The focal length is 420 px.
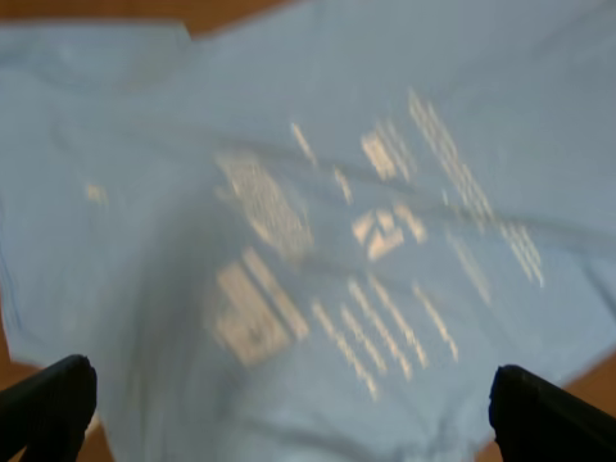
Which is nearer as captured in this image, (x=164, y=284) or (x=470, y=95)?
(x=164, y=284)

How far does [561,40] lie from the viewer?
0.456 meters

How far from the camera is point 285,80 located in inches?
16.10

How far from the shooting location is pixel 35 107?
1.221 feet

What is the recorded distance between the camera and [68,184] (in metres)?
0.374

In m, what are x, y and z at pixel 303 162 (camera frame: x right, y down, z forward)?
(-0.005, -0.067, 0.408)

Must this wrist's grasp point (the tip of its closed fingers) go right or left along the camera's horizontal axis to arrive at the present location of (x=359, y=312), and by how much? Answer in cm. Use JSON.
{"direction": "right", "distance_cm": 5.5}

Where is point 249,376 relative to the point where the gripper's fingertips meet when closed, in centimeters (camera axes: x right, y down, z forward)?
(-5.2, 10.4, 29.7)

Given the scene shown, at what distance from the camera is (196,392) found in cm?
38.4

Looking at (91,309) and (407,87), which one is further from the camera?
(407,87)

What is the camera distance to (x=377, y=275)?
416mm

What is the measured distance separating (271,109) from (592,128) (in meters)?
0.348

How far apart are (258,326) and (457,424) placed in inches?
8.87

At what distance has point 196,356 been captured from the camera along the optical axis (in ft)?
1.265

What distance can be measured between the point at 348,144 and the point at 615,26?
334mm

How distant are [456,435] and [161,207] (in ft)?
1.209

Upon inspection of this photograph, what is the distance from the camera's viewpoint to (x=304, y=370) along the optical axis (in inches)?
15.78

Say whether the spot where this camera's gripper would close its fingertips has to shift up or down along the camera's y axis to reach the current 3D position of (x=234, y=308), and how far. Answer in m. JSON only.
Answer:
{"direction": "down", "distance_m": 0.039}

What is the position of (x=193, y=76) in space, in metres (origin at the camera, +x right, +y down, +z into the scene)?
(-0.110, -0.148, 0.395)

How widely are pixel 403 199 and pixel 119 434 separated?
0.348 meters

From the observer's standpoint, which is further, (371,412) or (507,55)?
(507,55)

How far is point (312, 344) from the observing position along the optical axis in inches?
15.86

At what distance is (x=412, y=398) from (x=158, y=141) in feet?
1.153

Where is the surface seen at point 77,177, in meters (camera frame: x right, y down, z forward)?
(-0.212, -0.049, 0.376)

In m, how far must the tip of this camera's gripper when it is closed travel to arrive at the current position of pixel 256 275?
0.306
